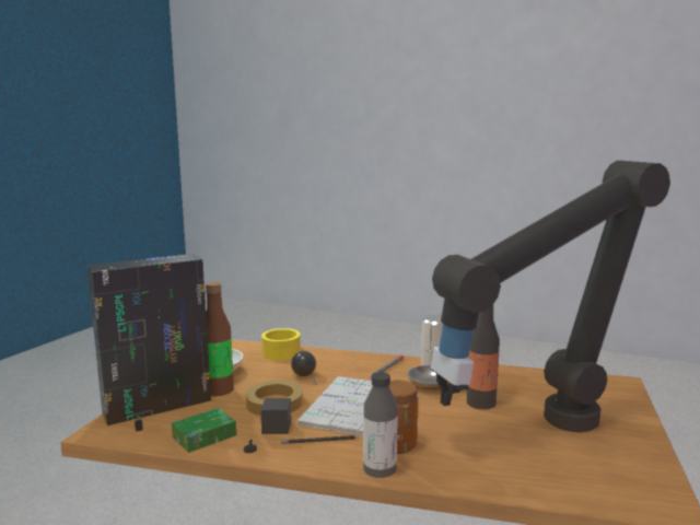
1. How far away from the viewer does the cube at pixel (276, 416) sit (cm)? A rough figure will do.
Its depth is about 108 cm.
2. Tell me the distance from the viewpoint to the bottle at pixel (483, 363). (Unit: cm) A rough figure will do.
The bottle at pixel (483, 363) sits about 115 cm away.
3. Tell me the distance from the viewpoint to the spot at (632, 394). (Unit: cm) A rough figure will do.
The spot at (632, 394) sits about 123 cm away.
